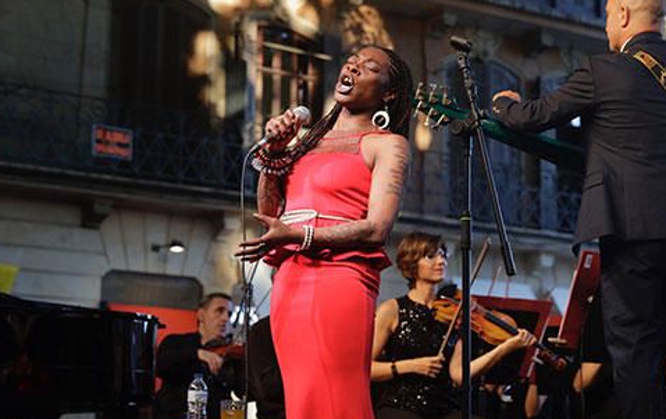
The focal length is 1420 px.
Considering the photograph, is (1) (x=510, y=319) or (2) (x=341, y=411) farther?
(1) (x=510, y=319)

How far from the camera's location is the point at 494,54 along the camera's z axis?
72.7 feet

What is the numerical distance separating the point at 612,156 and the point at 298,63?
51.5ft

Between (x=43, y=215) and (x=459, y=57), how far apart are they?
13.1 metres

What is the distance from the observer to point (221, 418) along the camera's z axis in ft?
28.7

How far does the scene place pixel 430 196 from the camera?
826 inches

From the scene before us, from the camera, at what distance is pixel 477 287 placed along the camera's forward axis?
827 inches

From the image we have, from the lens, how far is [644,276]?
5021 millimetres

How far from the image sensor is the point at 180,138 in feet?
61.1

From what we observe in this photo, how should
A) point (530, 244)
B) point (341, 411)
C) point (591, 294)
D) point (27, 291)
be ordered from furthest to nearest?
point (530, 244)
point (27, 291)
point (591, 294)
point (341, 411)

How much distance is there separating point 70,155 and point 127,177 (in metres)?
0.78

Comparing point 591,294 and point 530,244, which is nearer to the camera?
point 591,294

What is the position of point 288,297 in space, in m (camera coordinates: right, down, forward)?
(-0.14, 0.28, 4.47)

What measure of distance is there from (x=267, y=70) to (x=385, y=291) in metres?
3.58

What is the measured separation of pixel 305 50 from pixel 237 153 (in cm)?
231

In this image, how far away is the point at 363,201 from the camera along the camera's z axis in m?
4.55

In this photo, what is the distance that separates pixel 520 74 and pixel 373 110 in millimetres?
18098

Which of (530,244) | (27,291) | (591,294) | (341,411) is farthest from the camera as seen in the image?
(530,244)

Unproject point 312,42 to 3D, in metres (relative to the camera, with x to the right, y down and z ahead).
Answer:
(-0.31, -2.44, 20.75)

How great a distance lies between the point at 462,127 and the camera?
5.54m

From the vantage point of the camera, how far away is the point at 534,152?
5.43 metres

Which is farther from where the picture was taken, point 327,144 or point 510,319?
point 510,319

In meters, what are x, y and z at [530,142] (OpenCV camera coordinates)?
(0.75, -0.25, 5.36)
